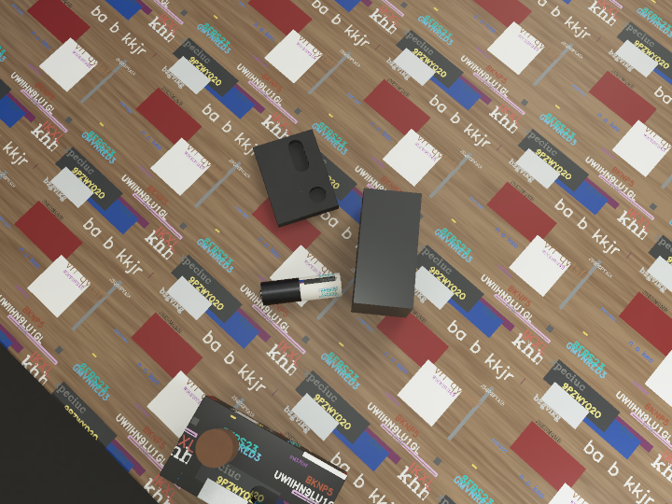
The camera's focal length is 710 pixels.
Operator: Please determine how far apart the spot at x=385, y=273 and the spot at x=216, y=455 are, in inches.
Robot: 7.6 inches.
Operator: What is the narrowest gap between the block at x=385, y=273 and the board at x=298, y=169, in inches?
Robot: 0.8 inches.
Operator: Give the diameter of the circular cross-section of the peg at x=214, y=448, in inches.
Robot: 1.1 inches.
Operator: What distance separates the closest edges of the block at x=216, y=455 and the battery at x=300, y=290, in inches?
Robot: 3.5 inches.
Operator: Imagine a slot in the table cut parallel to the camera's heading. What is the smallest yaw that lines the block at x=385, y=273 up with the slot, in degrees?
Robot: 4 degrees.
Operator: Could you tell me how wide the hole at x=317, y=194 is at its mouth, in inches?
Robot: 0.6 inches.
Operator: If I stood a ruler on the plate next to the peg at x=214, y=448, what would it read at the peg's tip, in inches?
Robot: 1.4 inches.
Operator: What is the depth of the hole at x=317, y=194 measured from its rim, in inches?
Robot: 0.2 inches.
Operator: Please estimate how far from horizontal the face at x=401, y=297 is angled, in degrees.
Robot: 0 degrees.
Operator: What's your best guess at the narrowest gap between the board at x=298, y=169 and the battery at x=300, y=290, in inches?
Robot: 2.0 inches.
